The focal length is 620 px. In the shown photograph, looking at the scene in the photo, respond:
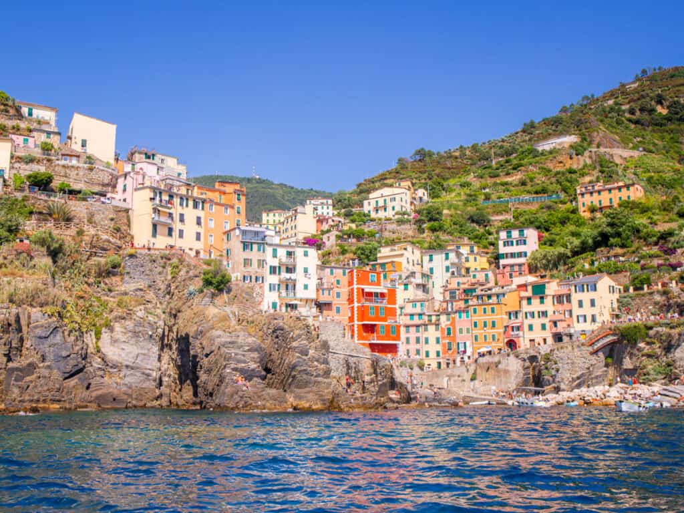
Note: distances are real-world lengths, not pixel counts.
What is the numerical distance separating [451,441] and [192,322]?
33.1 metres

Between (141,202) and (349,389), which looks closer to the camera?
(349,389)

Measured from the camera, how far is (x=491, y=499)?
17.9m

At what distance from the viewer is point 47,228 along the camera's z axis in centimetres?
6222

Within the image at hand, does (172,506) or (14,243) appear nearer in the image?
(172,506)

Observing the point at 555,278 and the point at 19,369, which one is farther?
the point at 555,278

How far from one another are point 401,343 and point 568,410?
29190 millimetres

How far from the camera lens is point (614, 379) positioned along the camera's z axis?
61.4 meters

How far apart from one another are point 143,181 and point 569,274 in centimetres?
5306

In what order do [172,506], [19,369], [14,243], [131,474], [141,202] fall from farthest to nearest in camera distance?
[141,202]
[14,243]
[19,369]
[131,474]
[172,506]

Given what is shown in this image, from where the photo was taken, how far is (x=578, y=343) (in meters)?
62.3

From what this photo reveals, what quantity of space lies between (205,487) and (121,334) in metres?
40.6

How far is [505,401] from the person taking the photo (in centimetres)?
6081

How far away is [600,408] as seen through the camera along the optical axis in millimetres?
51812

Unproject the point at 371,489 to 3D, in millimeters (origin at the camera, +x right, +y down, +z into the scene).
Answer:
(908, 7277, 19438)

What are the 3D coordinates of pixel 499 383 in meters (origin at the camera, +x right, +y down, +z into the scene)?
(16.59, 13.30, 65.31)

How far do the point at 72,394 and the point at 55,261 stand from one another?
14184 millimetres

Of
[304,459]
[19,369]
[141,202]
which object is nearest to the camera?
[304,459]

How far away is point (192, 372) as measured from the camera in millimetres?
57844

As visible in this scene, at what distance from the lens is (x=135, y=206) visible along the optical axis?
7125cm

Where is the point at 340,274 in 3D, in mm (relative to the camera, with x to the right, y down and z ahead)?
(-120, 2121, 74500)

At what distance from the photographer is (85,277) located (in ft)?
198

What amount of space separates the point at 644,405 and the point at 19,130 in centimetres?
7630
